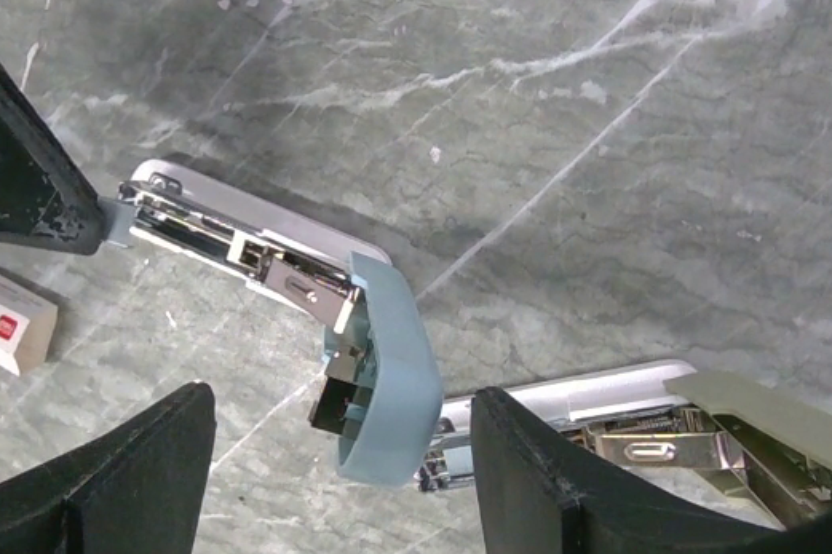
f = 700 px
In the left-right direction, the stapler at (653, 415) is displaced from the claw by 92 millimeters right.
For the fingertips to be even with the stapler at (653, 415), the arm must advance 30 millimeters.
